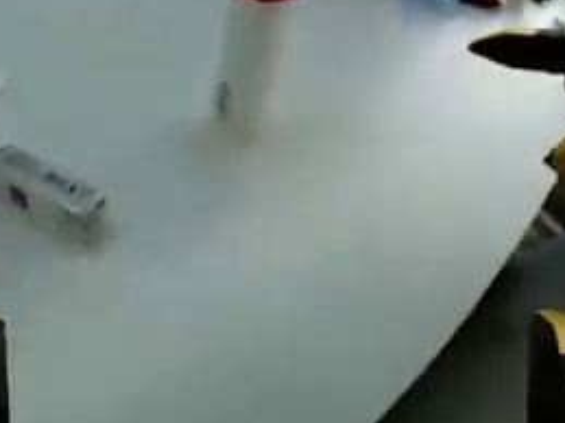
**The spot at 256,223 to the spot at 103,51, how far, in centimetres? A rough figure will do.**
26 centimetres

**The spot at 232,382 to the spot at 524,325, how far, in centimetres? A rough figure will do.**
21 centimetres

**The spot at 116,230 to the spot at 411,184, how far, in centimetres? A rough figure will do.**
24 centimetres

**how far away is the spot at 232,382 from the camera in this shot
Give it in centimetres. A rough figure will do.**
23 centimetres

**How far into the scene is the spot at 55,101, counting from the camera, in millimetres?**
350 millimetres

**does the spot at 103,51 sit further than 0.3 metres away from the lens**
yep

